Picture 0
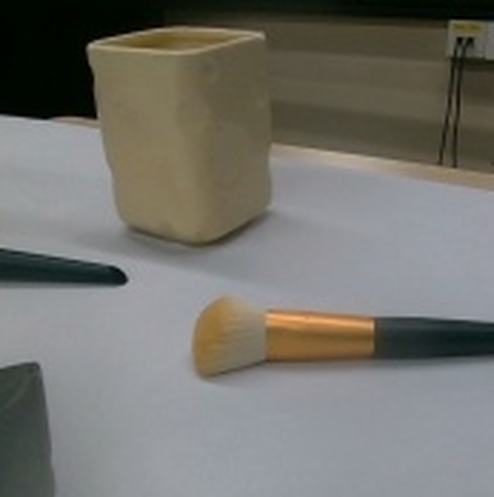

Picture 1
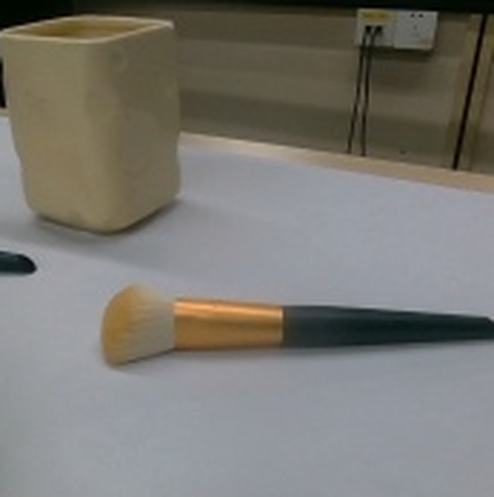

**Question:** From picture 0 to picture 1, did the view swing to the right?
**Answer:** yes

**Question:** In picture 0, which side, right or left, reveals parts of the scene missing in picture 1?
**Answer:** left

